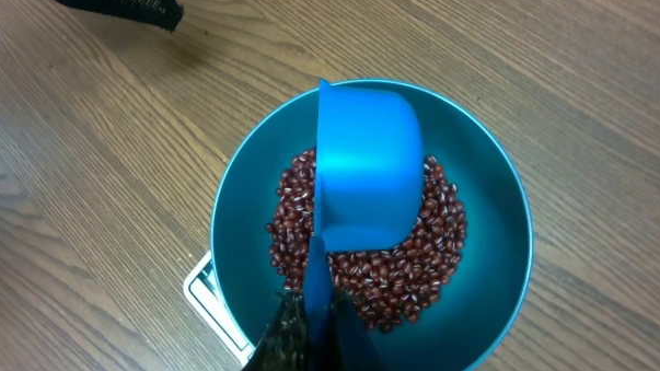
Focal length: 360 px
> Is it the case that the blue bowl at 488,223 is closer to the camera than the spot at 87,111? (Y/N)
Y.
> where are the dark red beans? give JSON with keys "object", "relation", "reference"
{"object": "dark red beans", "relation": "in", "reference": "teal-blue bowl"}
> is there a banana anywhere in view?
No, no banana in view.
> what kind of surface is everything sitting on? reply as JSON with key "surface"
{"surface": "brown wood-grain surface"}
